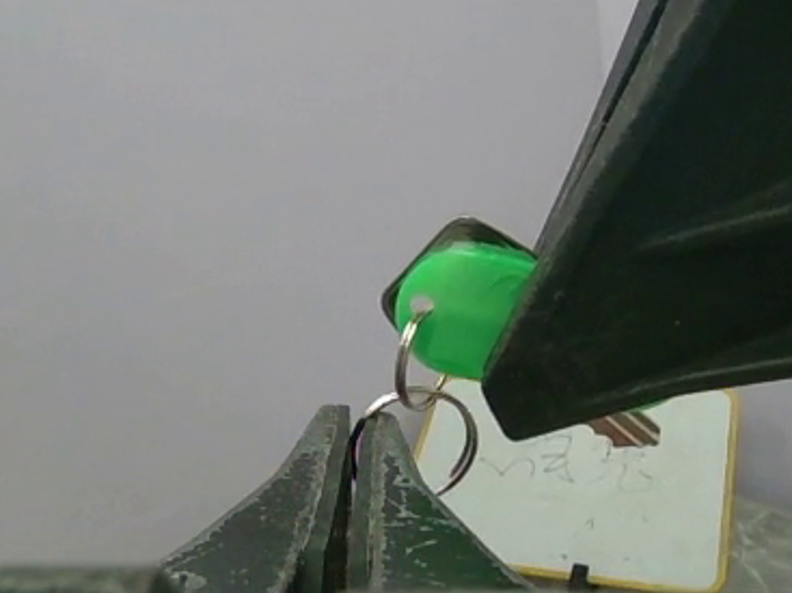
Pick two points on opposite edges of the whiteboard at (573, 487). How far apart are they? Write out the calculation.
Actual size ≈ 23.9 cm
Endpoints: (462, 482), (729, 494)
Size in pixels = √((729 − 462)² + (494 − 482)²) = 267 px
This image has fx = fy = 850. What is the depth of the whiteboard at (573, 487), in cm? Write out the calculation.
Depth = focal length × actual size ÷ size in pixels = 850 × 23.9 ÷ 267 = 76.1 cm
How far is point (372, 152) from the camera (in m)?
0.795
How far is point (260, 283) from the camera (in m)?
0.755
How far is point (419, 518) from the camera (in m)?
0.099
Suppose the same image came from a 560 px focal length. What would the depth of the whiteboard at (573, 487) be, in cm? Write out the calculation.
Depth = focal length × actual size ÷ size in pixels = 560 × 23.9 ÷ 267 = 50.1 cm
